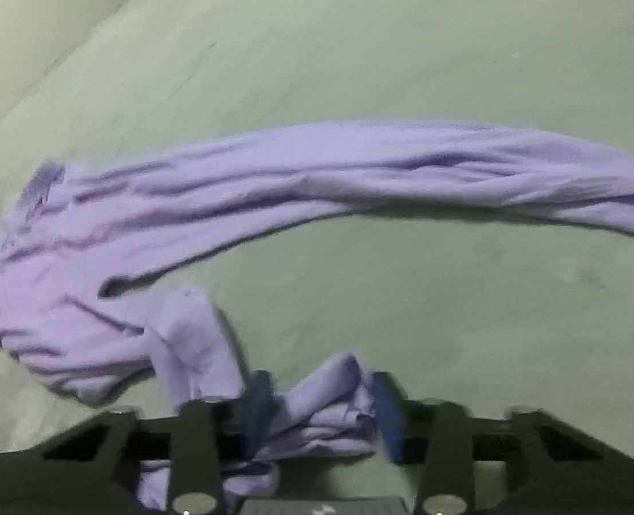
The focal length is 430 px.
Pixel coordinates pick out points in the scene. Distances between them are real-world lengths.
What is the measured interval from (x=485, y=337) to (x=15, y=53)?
2.335 metres

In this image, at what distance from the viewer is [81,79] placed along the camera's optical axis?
2.345 feet

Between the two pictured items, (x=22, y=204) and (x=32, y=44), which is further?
(x=32, y=44)

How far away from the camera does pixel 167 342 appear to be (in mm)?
168

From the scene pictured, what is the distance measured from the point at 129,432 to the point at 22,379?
24.6 cm

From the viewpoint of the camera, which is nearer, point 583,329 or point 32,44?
point 583,329

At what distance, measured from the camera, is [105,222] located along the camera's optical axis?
0.992 feet

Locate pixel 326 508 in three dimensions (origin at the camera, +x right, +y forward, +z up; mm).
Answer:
(1, 59, -39)

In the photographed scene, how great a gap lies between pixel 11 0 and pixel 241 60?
2.068m

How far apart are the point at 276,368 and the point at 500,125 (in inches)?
7.29

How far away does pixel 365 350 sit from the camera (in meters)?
0.176

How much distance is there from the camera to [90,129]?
48.3 centimetres

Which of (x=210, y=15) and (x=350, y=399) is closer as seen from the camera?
(x=350, y=399)

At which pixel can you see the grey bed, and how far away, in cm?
(345, 42), 36.6 cm

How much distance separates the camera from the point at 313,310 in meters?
0.197

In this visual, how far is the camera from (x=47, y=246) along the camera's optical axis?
32.8 cm

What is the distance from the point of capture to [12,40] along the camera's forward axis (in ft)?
4.959

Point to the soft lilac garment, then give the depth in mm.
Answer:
(374, 174), 218 mm

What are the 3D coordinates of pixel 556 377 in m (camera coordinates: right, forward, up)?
(0.091, 0.139, -0.044)
